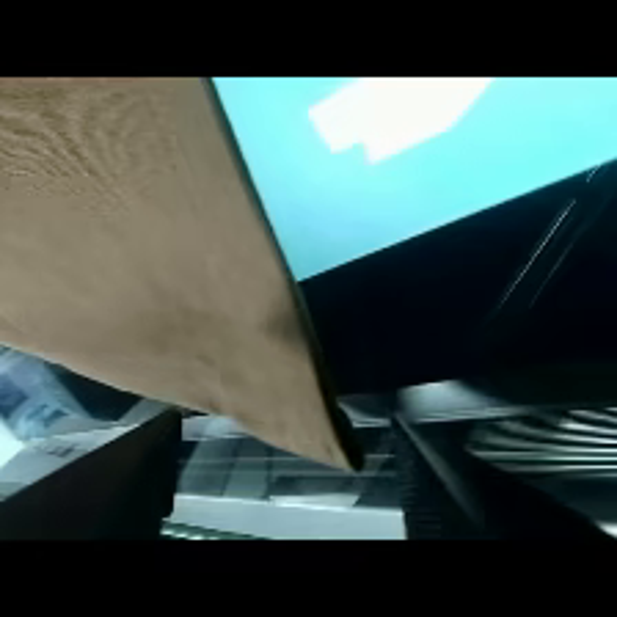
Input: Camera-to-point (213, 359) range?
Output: around 21.8 centimeters
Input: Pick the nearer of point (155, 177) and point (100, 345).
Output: point (155, 177)
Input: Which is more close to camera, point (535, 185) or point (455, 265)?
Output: point (535, 185)
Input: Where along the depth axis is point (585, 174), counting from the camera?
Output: around 11.2 centimeters
